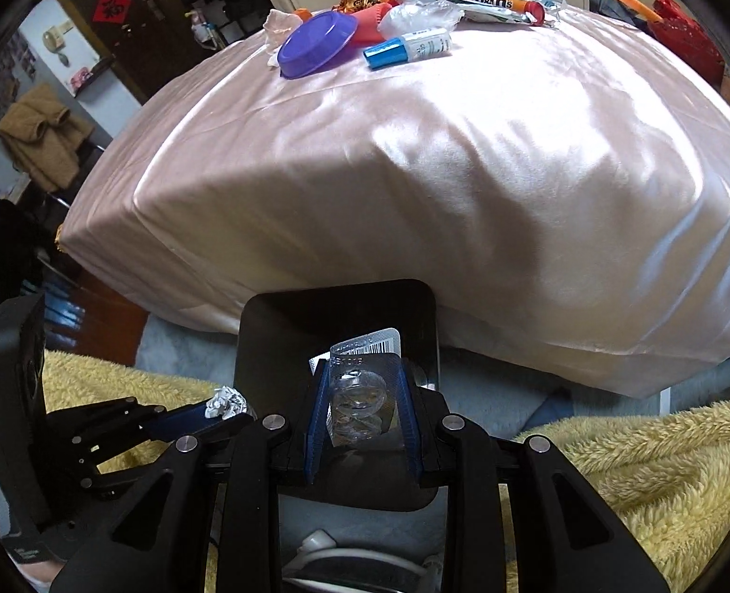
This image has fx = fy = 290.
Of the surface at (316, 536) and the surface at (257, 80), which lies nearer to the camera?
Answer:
the surface at (257, 80)
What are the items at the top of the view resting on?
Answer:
A surface covered with shiny pale pink cloth
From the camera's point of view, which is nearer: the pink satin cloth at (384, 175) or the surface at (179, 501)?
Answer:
the surface at (179, 501)
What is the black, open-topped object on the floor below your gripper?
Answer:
A black bin
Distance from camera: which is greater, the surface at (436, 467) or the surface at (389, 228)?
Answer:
the surface at (389, 228)
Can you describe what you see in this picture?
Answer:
Your gripper holds a clear plastic package above a black bin on the floor, beside a surface draped in shiny pale pink cloth with assorted items on it.
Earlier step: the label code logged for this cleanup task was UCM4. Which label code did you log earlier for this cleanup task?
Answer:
The label code logged earlier was UCM4.
